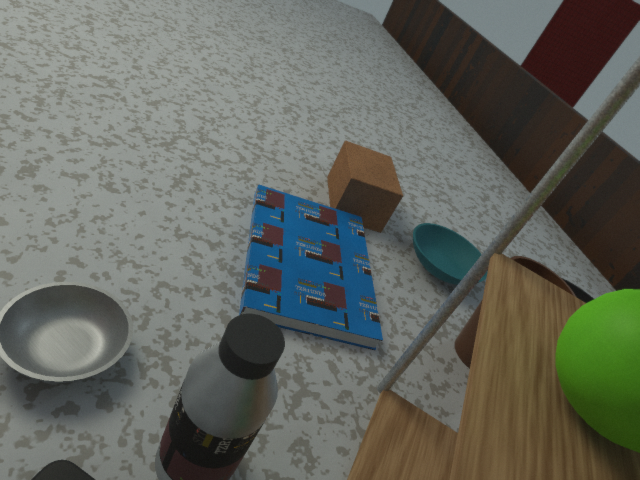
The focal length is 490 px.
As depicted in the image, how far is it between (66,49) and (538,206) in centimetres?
62.7

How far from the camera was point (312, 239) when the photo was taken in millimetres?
508

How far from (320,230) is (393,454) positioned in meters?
0.243

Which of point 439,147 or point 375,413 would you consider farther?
point 439,147

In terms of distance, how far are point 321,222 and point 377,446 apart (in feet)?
0.826

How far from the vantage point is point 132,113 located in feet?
1.920

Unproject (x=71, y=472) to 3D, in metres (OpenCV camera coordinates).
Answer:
(-0.137, 0.128, 0.268)

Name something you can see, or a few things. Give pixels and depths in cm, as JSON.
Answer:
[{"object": "box", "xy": [364, 185], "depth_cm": 55.6}, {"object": "bottle", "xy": [222, 402], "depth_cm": 23.5}]

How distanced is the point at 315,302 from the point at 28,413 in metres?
0.230

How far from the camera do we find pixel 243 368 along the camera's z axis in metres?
0.226

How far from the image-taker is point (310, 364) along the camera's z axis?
1.316 ft

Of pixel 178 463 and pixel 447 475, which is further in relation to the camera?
pixel 447 475

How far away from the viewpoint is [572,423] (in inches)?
8.59

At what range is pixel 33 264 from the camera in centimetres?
36.9

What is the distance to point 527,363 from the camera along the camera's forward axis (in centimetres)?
23.9

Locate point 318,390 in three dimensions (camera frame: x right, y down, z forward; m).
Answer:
(-0.001, 0.119, 0.385)

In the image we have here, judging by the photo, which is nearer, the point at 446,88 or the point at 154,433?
the point at 154,433

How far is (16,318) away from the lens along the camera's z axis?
31.8 cm
